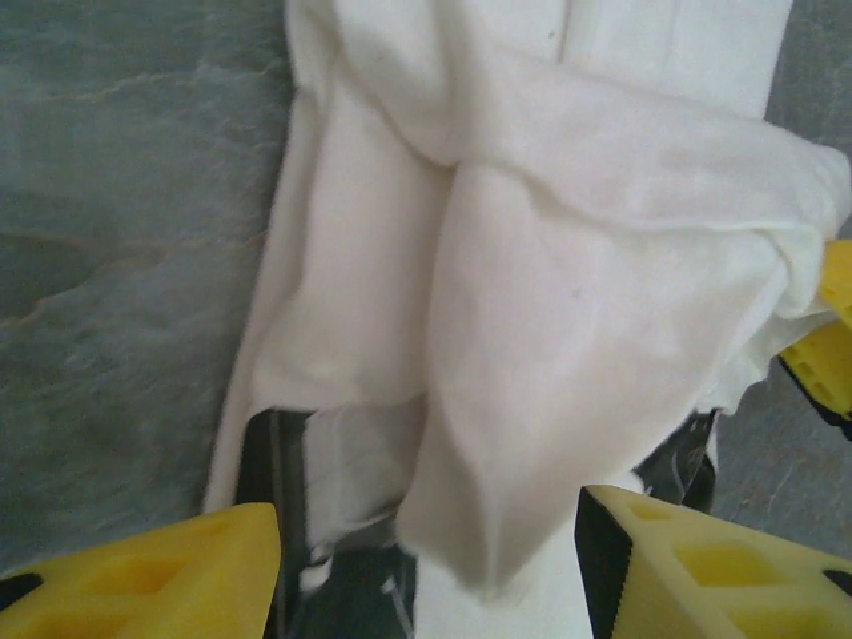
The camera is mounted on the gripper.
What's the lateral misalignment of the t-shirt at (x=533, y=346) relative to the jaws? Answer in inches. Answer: 0.9 to the right
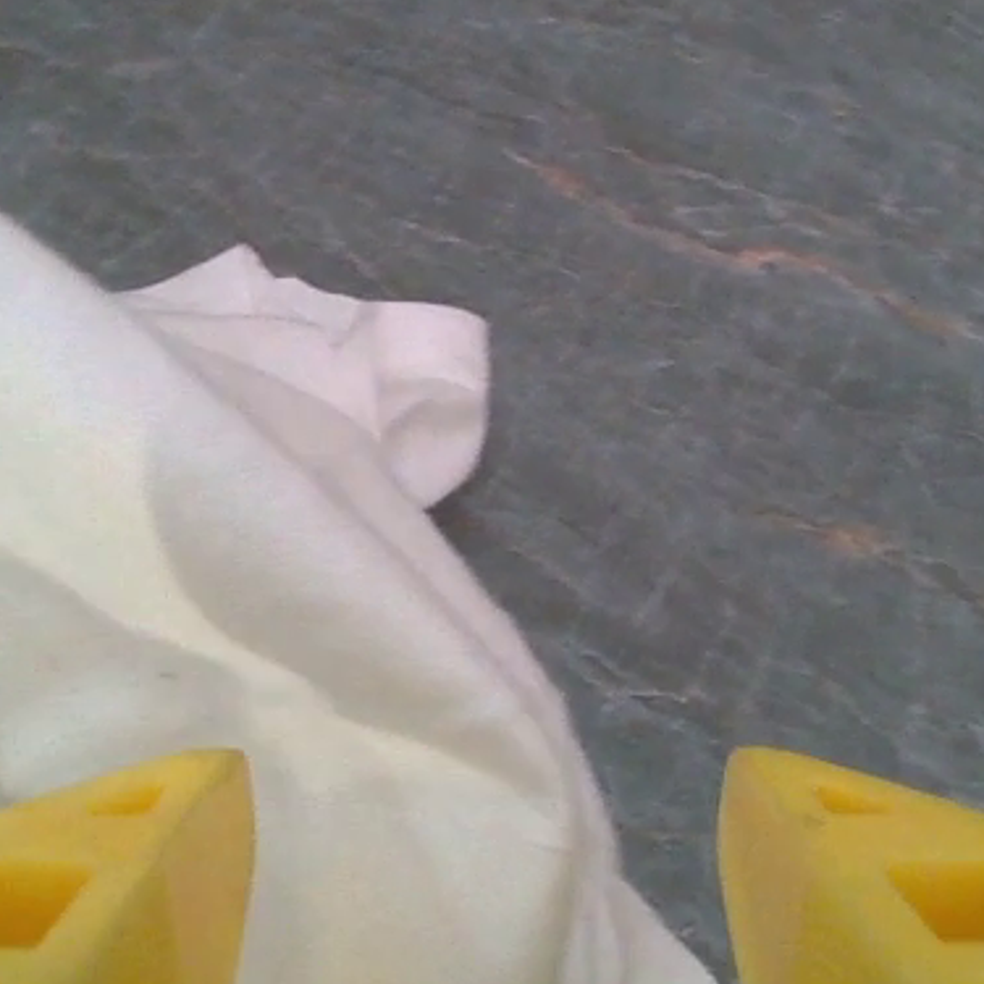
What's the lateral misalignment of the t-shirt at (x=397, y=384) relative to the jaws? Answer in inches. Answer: 0.9 to the left
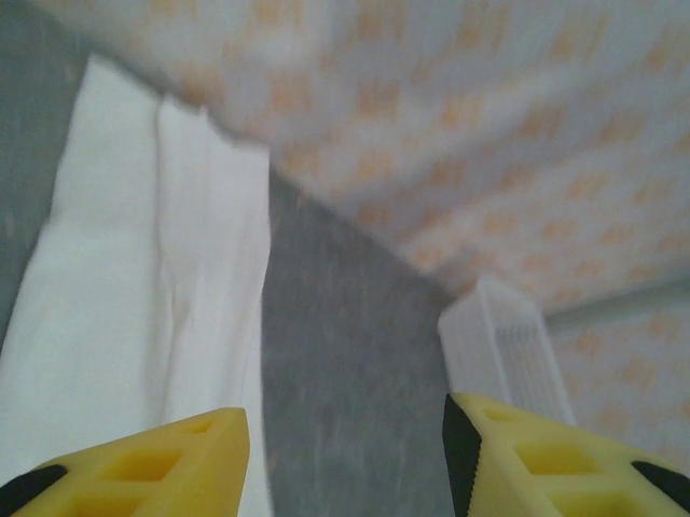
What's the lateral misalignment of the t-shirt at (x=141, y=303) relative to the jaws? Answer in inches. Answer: 6.7 to the left
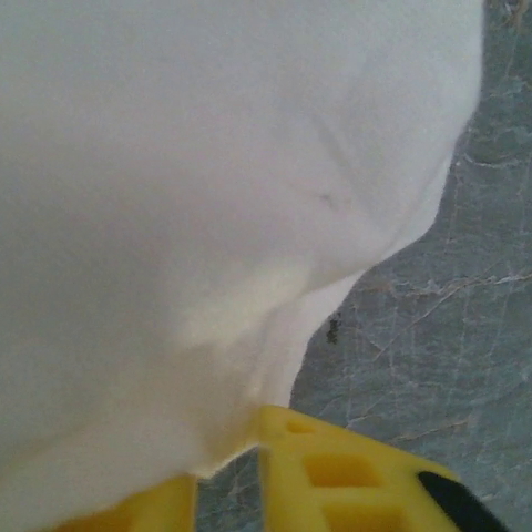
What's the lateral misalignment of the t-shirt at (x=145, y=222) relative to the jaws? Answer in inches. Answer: 0.6 to the left
